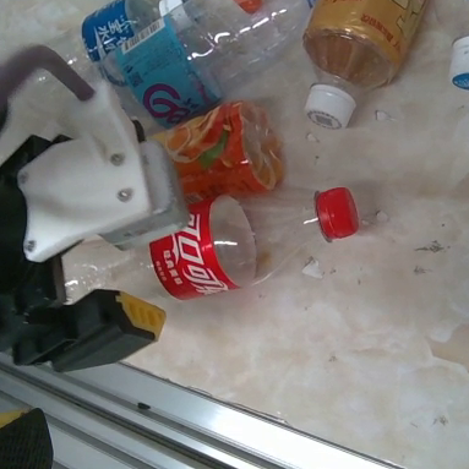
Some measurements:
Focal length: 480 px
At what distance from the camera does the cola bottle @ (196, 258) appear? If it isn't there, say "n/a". 29.6 centimeters
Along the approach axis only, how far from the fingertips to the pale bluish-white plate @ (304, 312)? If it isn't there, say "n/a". n/a
